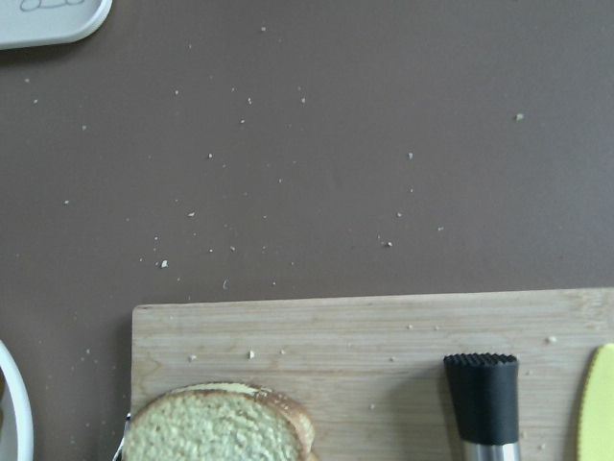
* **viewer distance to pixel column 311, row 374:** 24 cm
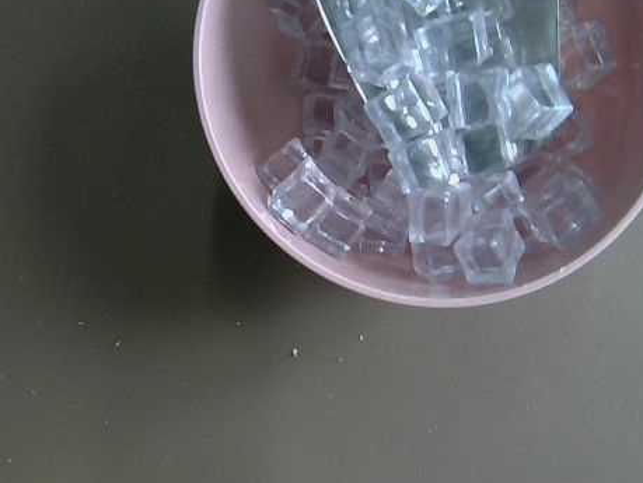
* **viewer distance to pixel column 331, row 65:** 33 cm
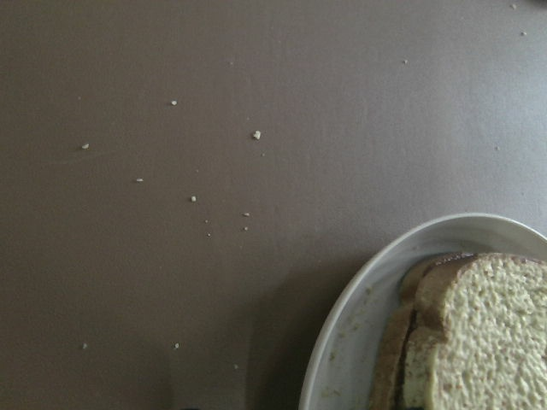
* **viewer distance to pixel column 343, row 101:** 21 cm
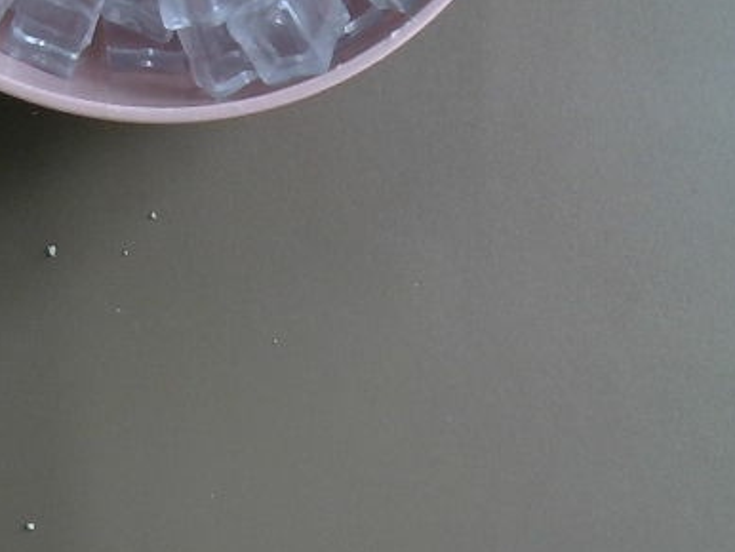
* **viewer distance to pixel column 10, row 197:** 30 cm
